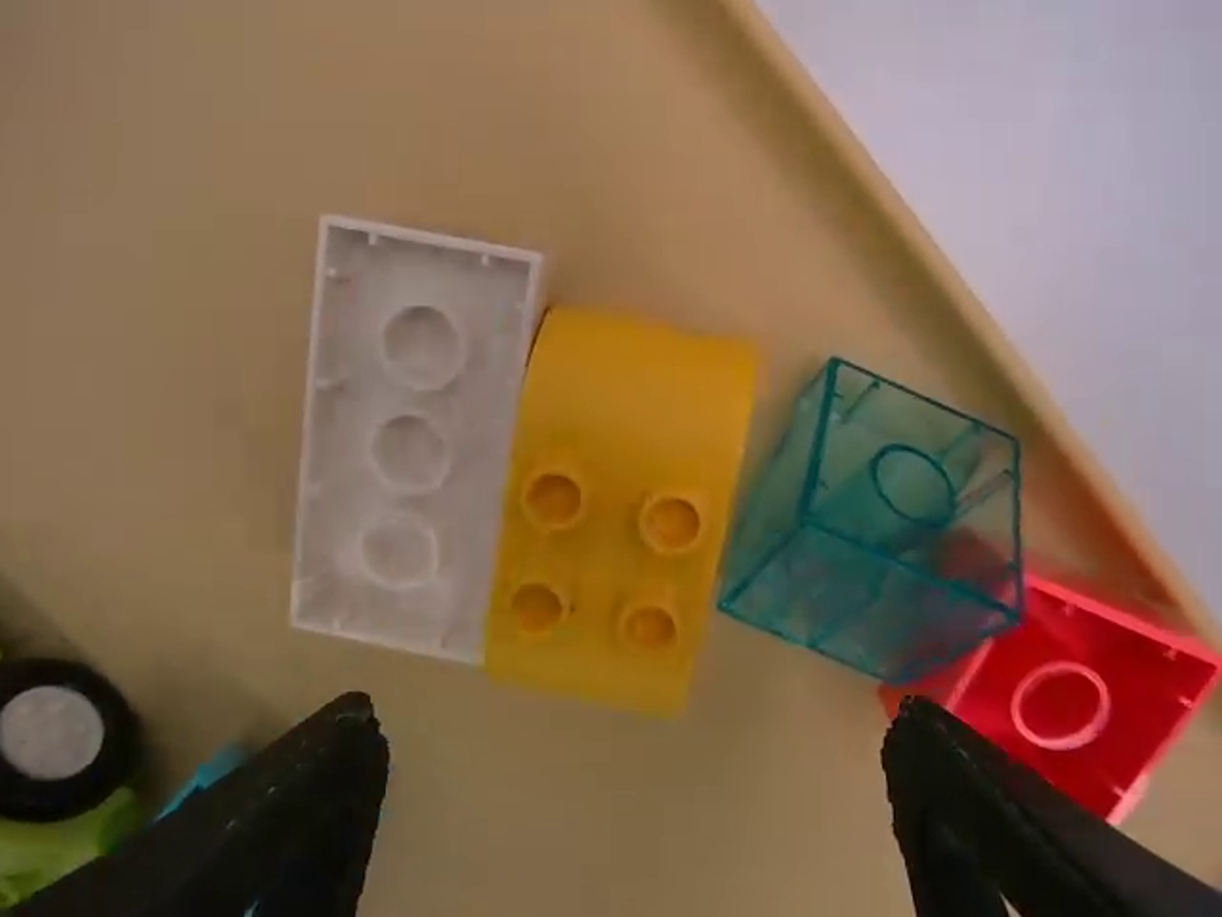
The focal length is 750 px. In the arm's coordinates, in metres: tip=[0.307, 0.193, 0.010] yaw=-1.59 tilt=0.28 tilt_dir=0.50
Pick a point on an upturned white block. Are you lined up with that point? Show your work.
Upturned white block: pixel (413, 440)
Going straight down, the gripper lands at: (645, 681)
Gap right in the picture ≈ -0.035 m
Gap up in the picture ≈ 0.034 m
Picture right, in the arm's axes = (cos(yaw), sin(yaw)) = (cos(-1.59), sin(-1.59)) = (-0.019, -1.000)
Picture up, in the arm's axes = (-sin(yaw), cos(yaw)) = (1.000, -0.019)
Move = gap right · picture right + gap up · picture up = -0.035 · (-0.019, -1.000) + 0.034 · (1.000, -0.019) = (0.035, 0.034) m
New position = tip + move = (0.307, 0.193) + (0.035, 0.034) = (0.342, 0.227) m
Length of the move = √(0.035² + 0.034²) = 0.049 m
Lined up (within 0.02 m)? 0.049 ≥ 0.02, so no
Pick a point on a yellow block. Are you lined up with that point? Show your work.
Yellow block: pixel (617, 514)
Going straight down, the gripper lands at: (645, 681)
Gap right in the picture ≈ -0.003 m
Gap up in the picture ≈ 0.026 m
Picture right, in the arm's axes = (cos(yaw), sin(yaw)) = (cos(-1.59), sin(-1.59)) = (-0.019, -1.000)
Picture up, in the arm's axes = (-sin(yaw), cos(yaw)) = (1.000, -0.019)
Move = gap right · picture right + gap up · picture up = -0.003 · (-0.019, -1.000) + 0.026 · (1.000, -0.019) = (0.026, 0.003) m
New position = tip + move = (0.307, 0.193) + (0.026, 0.003) = (0.333, 0.196) m
Length of the move = √(0.026² + 0.003²) = 0.026 m
Lined up (within 0.02 m)? 0.026 ≥ 0.02, so no
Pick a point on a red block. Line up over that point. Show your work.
Red block: pixel (1074, 698)
Going straight down, the gripper lands at: (645, 681)
Gap right in the picture ≈ 0.061 m
Gap up in the picture ≈ -0.002 m
Picture right, in the arm's axes = (cos(yaw), sin(yaw)) = (cos(-1.59), sin(-1.59)) = (-0.019, -1.000)
Picture up, in the arm's axes = (-sin(yaw), cos(yaw)) = (1.000, -0.019)
Move = gap right · picture right + gap up · picture up = 0.061 · (-0.019, -1.000) + (-0.002) · (1.000, -0.019) = (-0.003, -0.061) m
New position = tip + move = (0.307, 0.193) + (-0.003, -0.061) = (0.304, 0.132) m
Length of the move = √((-0.003)² + (-0.061)²) = 0.061 m
Lined up already (within 0.02 m)? 0.061 ≥ 0.02, so no
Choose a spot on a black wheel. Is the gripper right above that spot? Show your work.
Black wheel: pixel (56, 742)
Going straight down, the gripper lands at: (645, 681)
Gap right in the picture ≈ -0.101 m
Gap up in the picture ≈ -0.018 m
Picture right, in the arm's axes = (cos(yaw), sin(yaw)) = (cos(-1.59), sin(-1.59)) = (-0.019, -1.000)
Picture up, in the arm's axes = (-sin(yaw), cos(yaw)) = (1.000, -0.019)
Move = gap right · picture right + gap up · picture up = -0.101 · (-0.019, -1.000) + (-0.018) · (1.000, -0.019) = (-0.016, 0.101) m
New position = tip + move = (0.307, 0.193) + (-0.016, 0.101) = (0.291, 0.294) m
Length of the move = √((-0.016)² + 0.101²) = 0.102 m
Lined up (within 0.02 m)? 0.102 ≥ 0.02, so no
